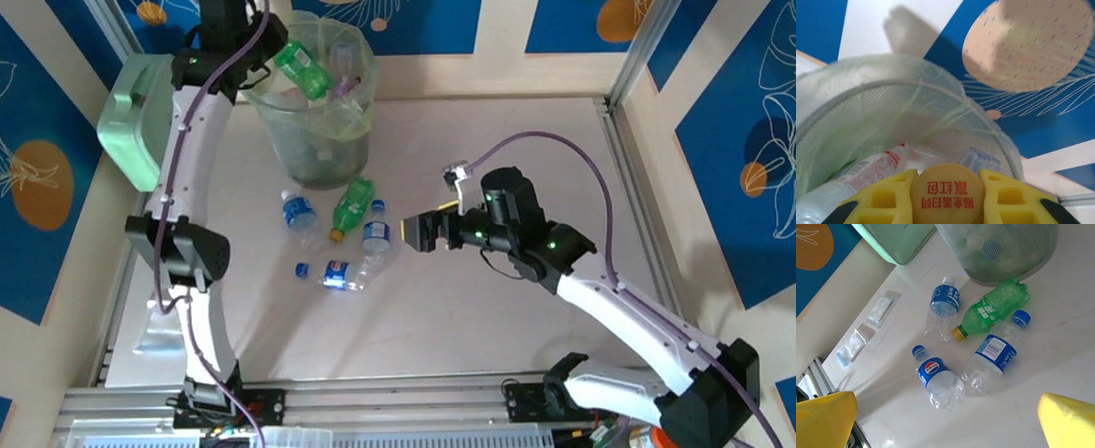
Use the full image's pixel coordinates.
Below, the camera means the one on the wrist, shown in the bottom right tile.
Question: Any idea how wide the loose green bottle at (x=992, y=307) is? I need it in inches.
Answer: about 2.1 in

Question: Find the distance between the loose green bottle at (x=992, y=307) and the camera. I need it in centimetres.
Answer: about 32.8 cm

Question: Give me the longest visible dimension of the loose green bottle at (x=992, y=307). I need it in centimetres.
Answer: about 15.8 cm

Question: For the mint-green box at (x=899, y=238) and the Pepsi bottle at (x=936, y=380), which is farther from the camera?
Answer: the mint-green box

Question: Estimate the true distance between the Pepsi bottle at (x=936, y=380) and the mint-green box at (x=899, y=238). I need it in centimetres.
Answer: about 49.3 cm

